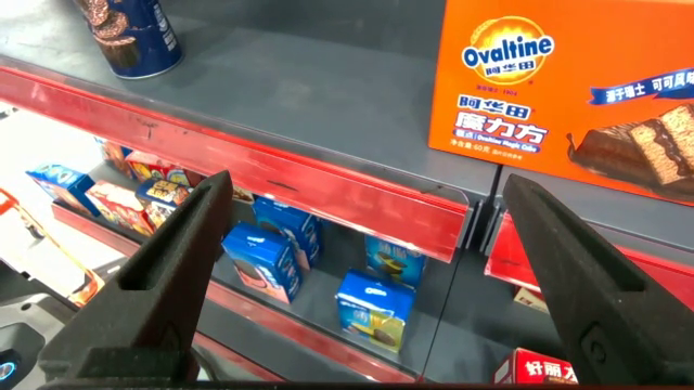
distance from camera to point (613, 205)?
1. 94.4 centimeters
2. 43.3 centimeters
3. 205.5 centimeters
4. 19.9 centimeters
4. 19.9 centimeters
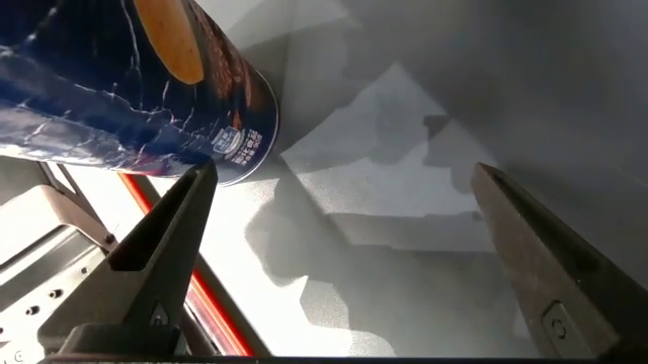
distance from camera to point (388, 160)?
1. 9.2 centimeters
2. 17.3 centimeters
2. 17.3 centimeters
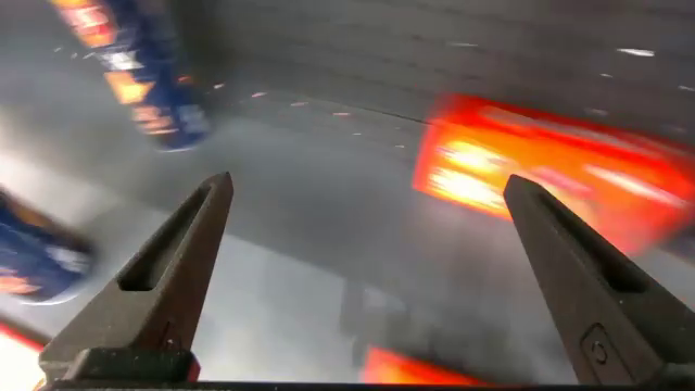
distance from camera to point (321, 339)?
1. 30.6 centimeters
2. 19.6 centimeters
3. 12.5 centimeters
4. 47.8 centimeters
1. 30.6 centimeters
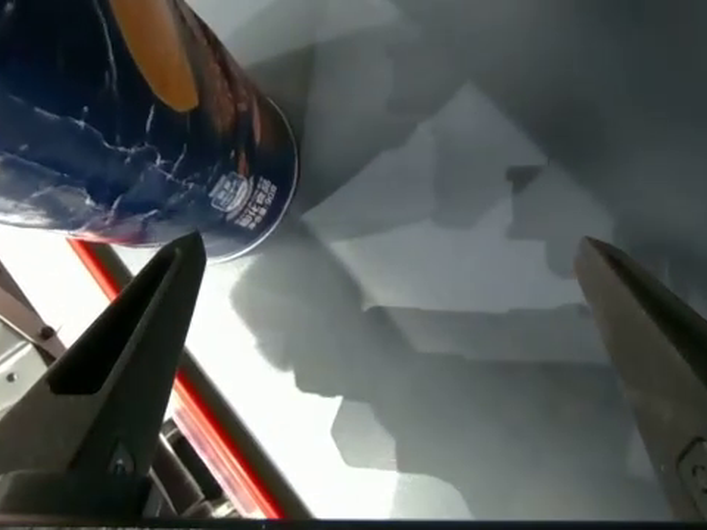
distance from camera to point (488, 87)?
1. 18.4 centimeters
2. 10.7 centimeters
1. 18.4 centimeters
